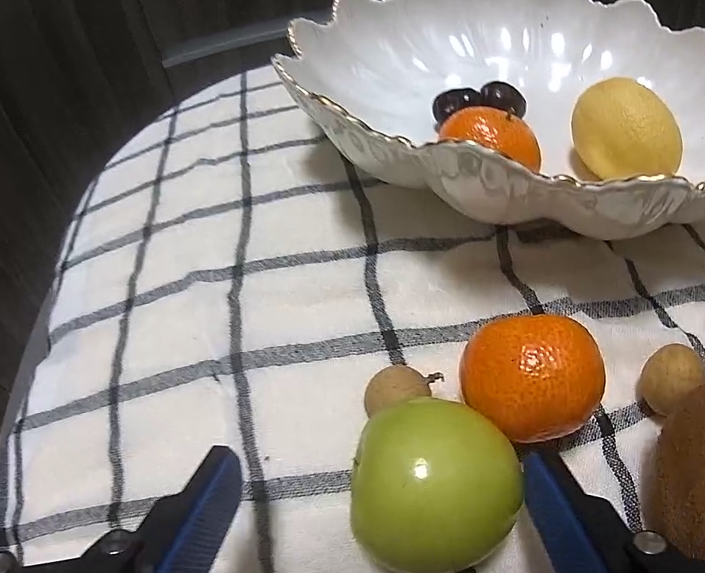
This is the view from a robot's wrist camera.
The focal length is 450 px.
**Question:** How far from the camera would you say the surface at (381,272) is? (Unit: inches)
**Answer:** It's about 7.6 inches away.

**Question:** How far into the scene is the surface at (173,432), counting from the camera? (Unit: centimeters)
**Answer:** Roughly 15.7 centimeters from the viewpoint.

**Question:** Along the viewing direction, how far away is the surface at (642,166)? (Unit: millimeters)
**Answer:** Estimated at 170 millimeters.

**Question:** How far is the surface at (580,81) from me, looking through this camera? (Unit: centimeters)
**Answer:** That's 27.9 centimeters.

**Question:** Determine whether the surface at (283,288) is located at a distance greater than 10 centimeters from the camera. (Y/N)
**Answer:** Y

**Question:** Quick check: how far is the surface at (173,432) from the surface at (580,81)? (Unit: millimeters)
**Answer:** Straight line: 336 millimeters.

